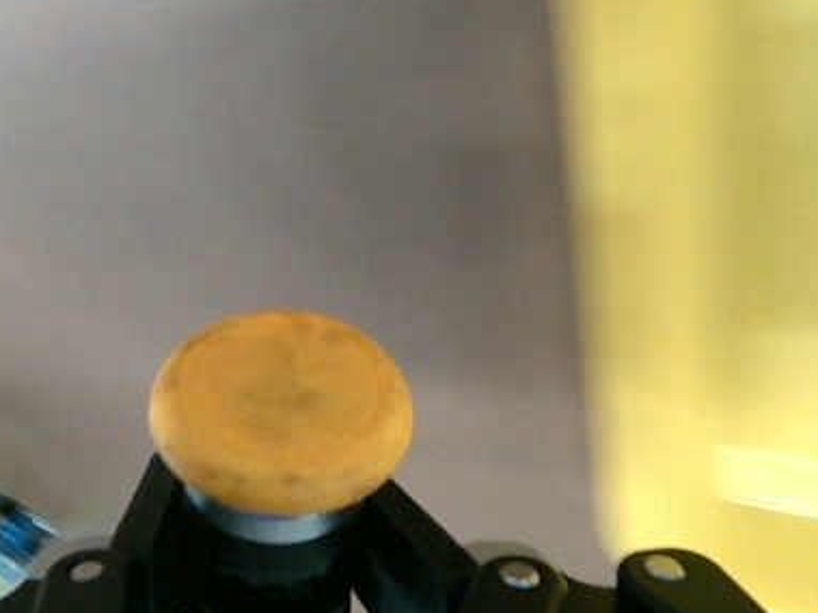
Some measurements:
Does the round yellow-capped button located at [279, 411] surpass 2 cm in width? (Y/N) Y
